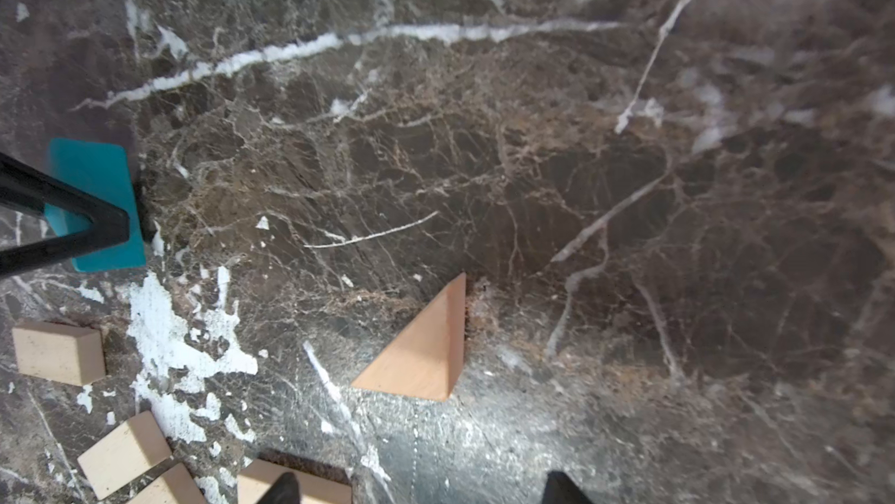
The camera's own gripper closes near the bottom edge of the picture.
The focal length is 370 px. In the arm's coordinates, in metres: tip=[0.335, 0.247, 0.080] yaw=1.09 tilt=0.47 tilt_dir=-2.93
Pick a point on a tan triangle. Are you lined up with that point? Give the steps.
Tan triangle: at (424, 354)
Spot straight below the gripper: (470, 394)
Gap right in the picture ≈ -0.011 m
Gap up in the picture ≈ 0.025 m
Picture right, in the arm's axes = (cos(yaw), sin(yaw)) = (cos(1.09), sin(1.09)) = (0.462, 0.887)
Picture up, in the arm's axes = (-sin(yaw), cos(yaw)) = (-0.887, 0.462)
Move = gap right × picture right + gap up × picture up = -0.011 × (0.462, 0.887) + 0.025 × (-0.887, 0.462) = (-0.027, 0.002) m
Target = tip + move = (0.335, 0.247) + (-0.027, 0.002) = (0.308, 0.249) m
Distance to move = √((-0.027)² + 0.002²) = 0.027 m
Lined up (within 0.02 m)? 0.027 ≥ 0.02, so no
